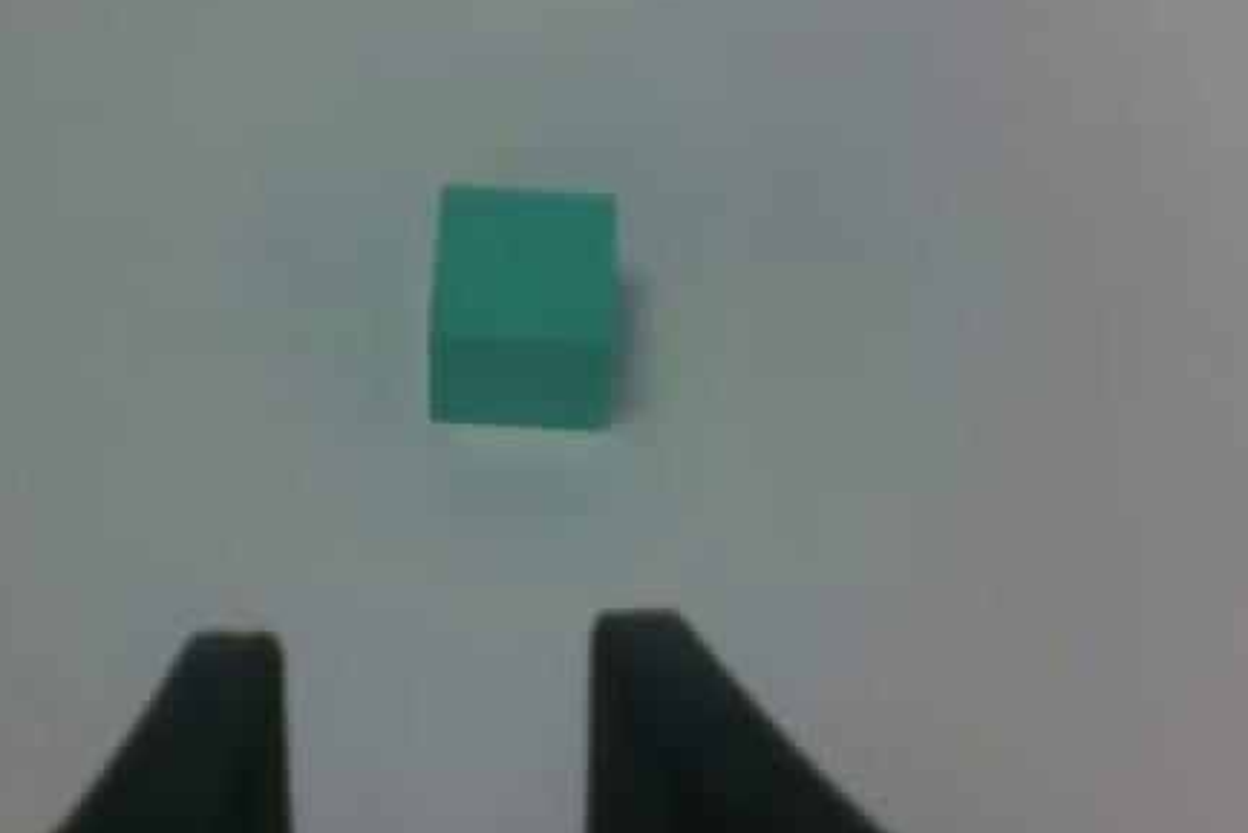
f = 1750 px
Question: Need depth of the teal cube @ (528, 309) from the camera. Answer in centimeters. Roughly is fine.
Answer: About 38 cm from the camera.

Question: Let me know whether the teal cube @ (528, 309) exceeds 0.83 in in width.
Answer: Yes.

